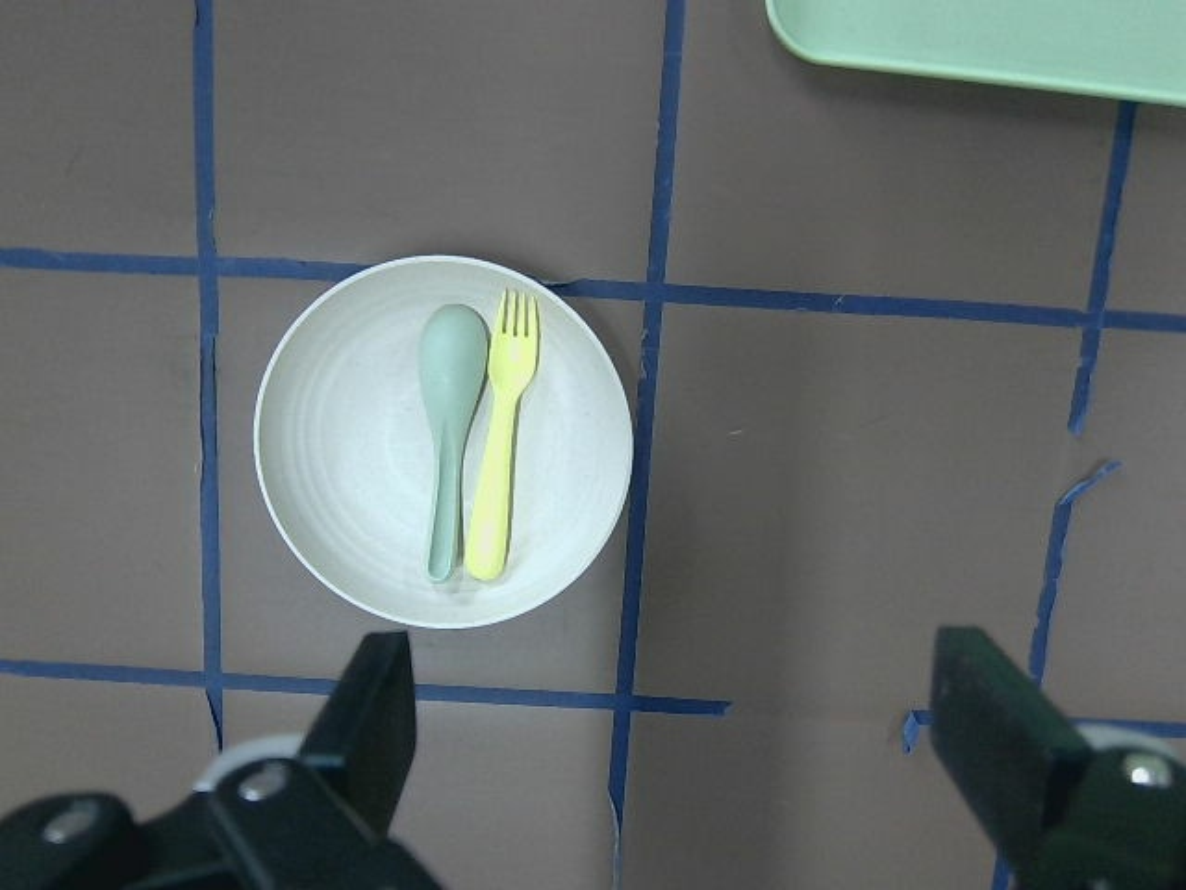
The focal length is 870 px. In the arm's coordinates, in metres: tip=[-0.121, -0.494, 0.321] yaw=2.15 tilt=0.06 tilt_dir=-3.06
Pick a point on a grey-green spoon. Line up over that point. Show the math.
Grey-green spoon: at (454, 342)
Spot straight below the gripper: (626, 428)
Error right in the picture: about -0.089 m
Error up in the picture: about 0.048 m
Picture right, in the arm's axes = (cos(yaw), sin(yaw)) = (cos(2.15), sin(2.15)) = (-0.547, 0.837)
Picture up, in the arm's axes = (-sin(yaw), cos(yaw)) = (-0.837, -0.547)
Move = error right * picture right + error up * picture up = -0.089 * (-0.547, 0.837) + 0.048 * (-0.837, -0.547) = (0.009, -0.101) m
Goal = tip + move = (-0.121, -0.494) + (0.009, -0.101) = (-0.112, -0.595) m
Distance to move = sqrt(0.009^2 + (-0.101)^2) = 0.101 m
Already lined up (within 0.02 m)? 0.101 >= 0.02, so no
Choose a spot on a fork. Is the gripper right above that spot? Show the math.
Fork: at (516, 325)
Spot straight below the gripper: (626, 428)
Error right in the picture: about -0.057 m
Error up in the picture: about 0.056 m
Picture right, in the arm's axes = (cos(yaw), sin(yaw)) = (cos(2.15), sin(2.15)) = (-0.547, 0.837)
Picture up, in the arm's axes = (-sin(yaw), cos(yaw)) = (-0.837, -0.547)
Move = error right * picture right + error up * picture up = -0.057 * (-0.547, 0.837) + 0.056 * (-0.837, -0.547) = (-0.016, -0.078) m
Goal = tip + move = (-0.121, -0.494) + (-0.016, -0.078) = (-0.137, -0.572) m
Distance to move = sqrt((-0.016)^2 + (-0.078)^2) = 0.080 m
Lined up (within 0.02 m)? 0.080 >= 0.02, so no
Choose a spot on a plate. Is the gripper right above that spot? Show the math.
Plate: at (343, 440)
Spot straight below the gripper: (626, 428)
Error right in the picture: about -0.154 m
Error up in the picture: about -0.006 m
Picture right, in the arm's axes = (cos(yaw), sin(yaw)) = (cos(2.15), sin(2.15)) = (-0.547, 0.837)
Picture up, in the arm's axes = (-sin(yaw), cos(yaw)) = (-0.837, -0.547)
Move = error right * picture right + error up * picture up = -0.154 * (-0.547, 0.837) + (-0.006) * (-0.837, -0.547) = (0.089, -0.126) m
Goal = tip + move = (-0.121, -0.494) + (0.089, -0.126) = (-0.032, -0.620) m
Distance to move = sqrt(0.089^2 + (-0.126)^2) = 0.154 m
Lined up (within 0.02 m)? 0.154 >= 0.02, so no
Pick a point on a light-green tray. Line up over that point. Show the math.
Light-green tray: at (1094, 47)
Spot straight below the gripper: (626, 428)
Error right in the picture: about 0.243 m
Error up in the picture: about 0.191 m
Picture right, in the arm's axes = (cos(yaw), sin(yaw)) = (cos(2.15), sin(2.15)) = (-0.547, 0.837)
Picture up, in the arm's axes = (-sin(yaw), cos(yaw)) = (-0.837, -0.547)
Move = error right * picture right + error up * picture up = 0.243 * (-0.547, 0.837) + 0.191 * (-0.837, -0.547) = (-0.293, 0.099) m
Goal = tip + move = (-0.121, -0.494) + (-0.293, 0.099) = (-0.414, -0.395) m
Distance to move = sqrt((-0.293)^2 + 0.099^2) = 0.309 m
Already lined up (within 0.02 m)? 0.309 >= 0.02, so no
